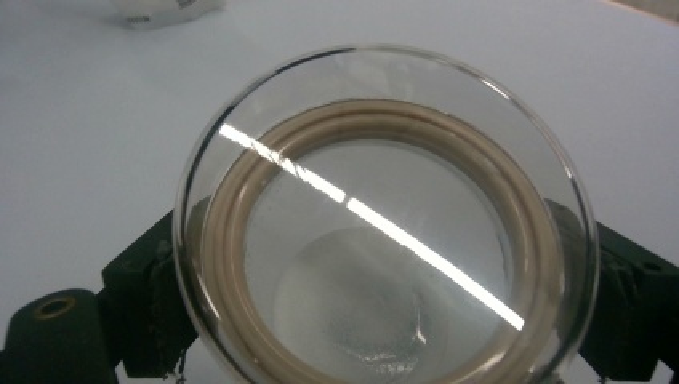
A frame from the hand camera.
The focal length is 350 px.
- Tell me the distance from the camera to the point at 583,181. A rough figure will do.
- 211mm
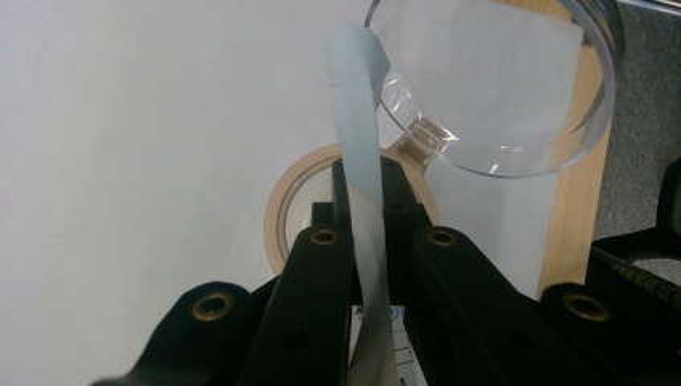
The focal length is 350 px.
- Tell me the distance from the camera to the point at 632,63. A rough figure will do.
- 1015mm
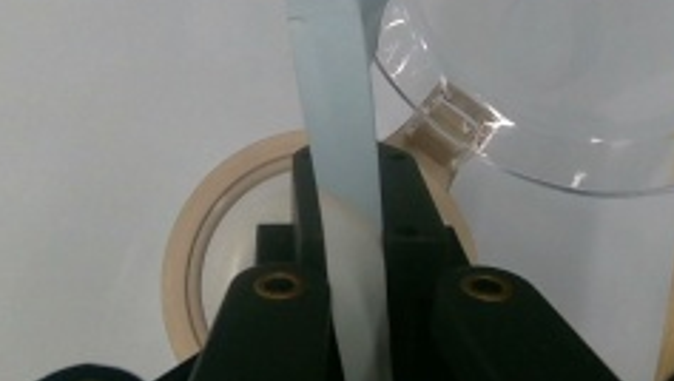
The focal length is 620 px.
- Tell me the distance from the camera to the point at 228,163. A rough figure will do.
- 156mm
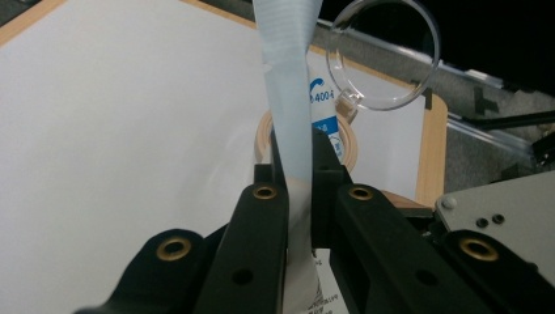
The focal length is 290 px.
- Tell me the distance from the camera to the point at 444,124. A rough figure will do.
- 406mm
